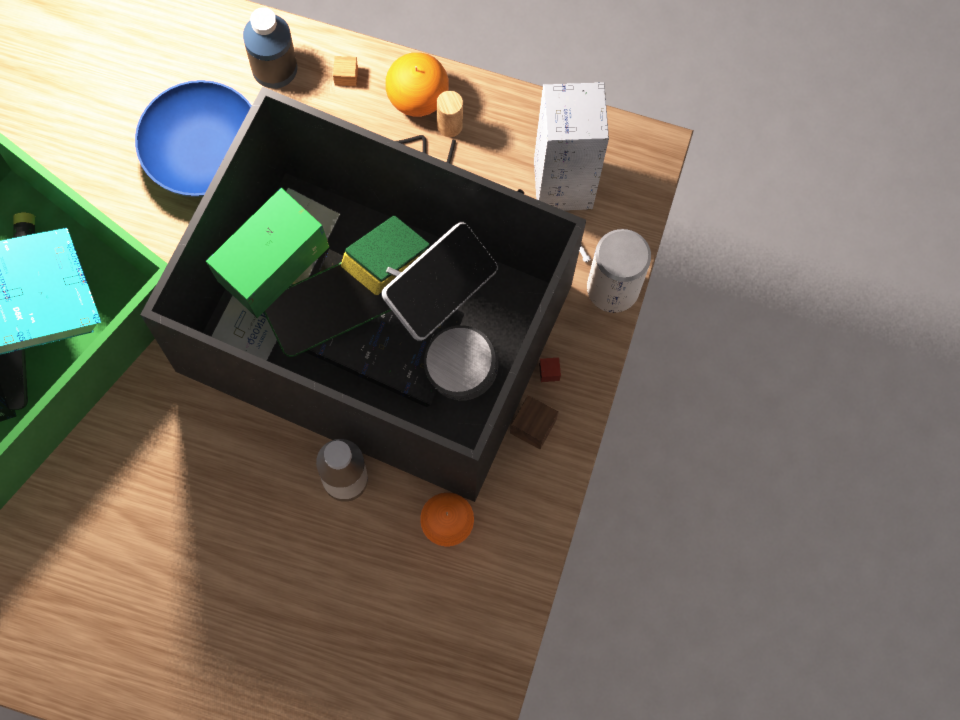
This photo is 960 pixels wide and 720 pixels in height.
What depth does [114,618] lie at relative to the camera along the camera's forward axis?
1767mm

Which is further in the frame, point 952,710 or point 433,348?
point 952,710

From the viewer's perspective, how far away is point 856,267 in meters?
2.76

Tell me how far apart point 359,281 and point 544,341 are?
0.824 ft

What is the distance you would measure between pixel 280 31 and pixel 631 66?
1.14m

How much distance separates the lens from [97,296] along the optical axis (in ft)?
6.16

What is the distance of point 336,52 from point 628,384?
0.95m

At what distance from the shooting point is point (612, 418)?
267.2cm

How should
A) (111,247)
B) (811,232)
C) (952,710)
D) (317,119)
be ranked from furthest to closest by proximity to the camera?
(811,232) → (952,710) → (111,247) → (317,119)

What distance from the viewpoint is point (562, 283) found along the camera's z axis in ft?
5.67

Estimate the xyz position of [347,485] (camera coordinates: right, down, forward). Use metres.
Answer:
(-0.151, 0.143, 1.730)

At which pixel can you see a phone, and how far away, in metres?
(321, 310), 1.756 metres

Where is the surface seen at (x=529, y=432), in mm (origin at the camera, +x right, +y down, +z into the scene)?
(59, 86, 1797)

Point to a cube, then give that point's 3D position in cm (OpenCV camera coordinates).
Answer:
(534, 422), at (6.5, 7.4, 180.1)

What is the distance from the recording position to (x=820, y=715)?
8.302 feet

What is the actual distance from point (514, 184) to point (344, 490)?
1.518 ft

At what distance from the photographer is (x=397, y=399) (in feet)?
6.06

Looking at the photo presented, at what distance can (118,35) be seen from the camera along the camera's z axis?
198.5 centimetres

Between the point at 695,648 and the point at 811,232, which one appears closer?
the point at 695,648
